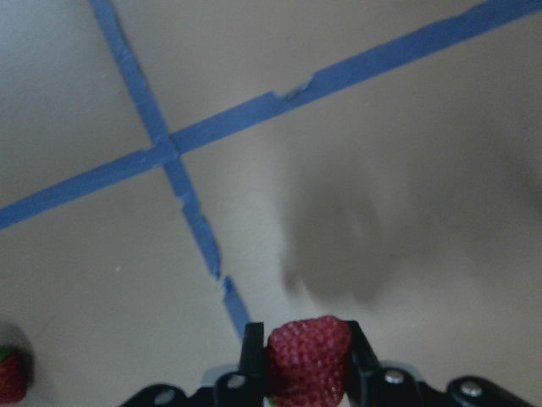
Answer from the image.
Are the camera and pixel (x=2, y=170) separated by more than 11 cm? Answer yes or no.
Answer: yes
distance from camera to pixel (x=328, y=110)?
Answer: 15.4 cm
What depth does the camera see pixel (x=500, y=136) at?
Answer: 14.4 cm
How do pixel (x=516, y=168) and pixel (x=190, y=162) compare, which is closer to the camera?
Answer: pixel (x=516, y=168)
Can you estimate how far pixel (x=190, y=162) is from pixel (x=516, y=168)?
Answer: 12.9 cm
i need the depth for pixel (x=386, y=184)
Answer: 15.7 cm
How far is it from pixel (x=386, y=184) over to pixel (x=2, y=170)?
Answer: 18.2 cm
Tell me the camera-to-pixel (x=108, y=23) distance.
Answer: 16.4 cm
